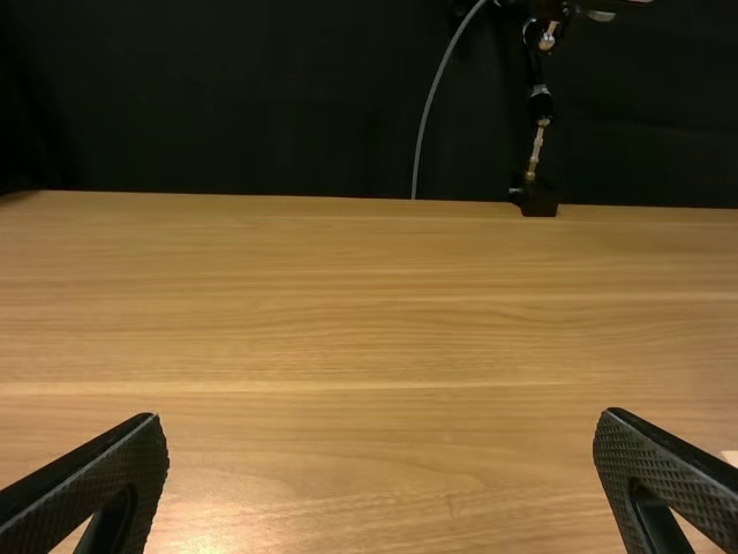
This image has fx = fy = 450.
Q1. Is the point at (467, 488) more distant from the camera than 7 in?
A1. Yes

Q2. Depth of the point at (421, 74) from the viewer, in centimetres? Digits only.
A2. 60.4

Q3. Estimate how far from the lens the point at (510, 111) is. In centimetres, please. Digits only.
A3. 63.9

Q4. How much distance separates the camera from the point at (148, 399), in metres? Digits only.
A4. 0.289

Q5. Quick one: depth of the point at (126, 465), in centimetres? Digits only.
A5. 6.8

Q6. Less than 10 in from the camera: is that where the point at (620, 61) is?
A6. No

